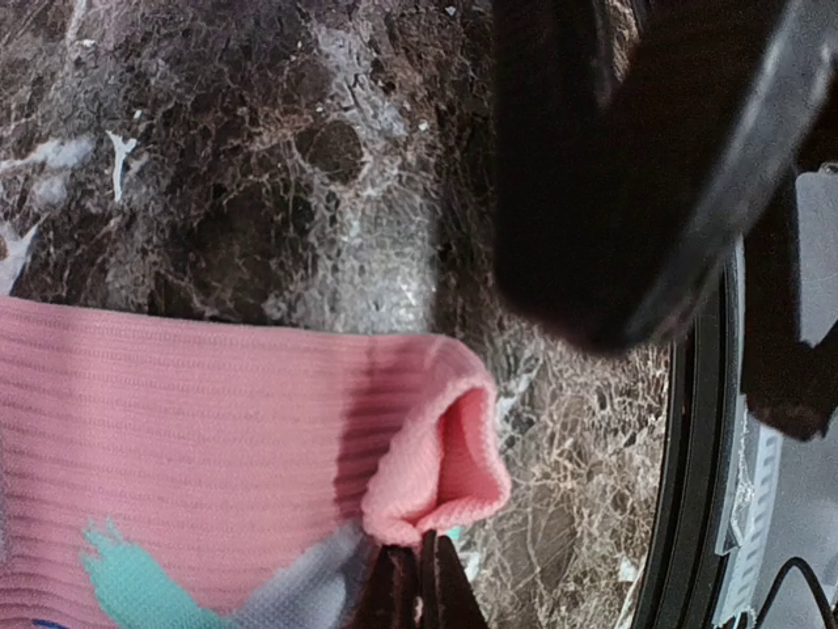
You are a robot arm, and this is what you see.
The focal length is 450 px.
Prompt: Left or right: which way must the jaws travel to line up with the pink-and-mint knitted cloth sock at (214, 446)?
Response: Left, I think.

Prompt: Should the gripper go up or down in the onboard camera view so it's aimed squarely at the pink-and-mint knitted cloth sock?
Response: Up, in the camera frame.

Prompt: Checking: how far is the pink-and-mint knitted cloth sock from my camera right now?
Response: 8.4 cm from the camera.

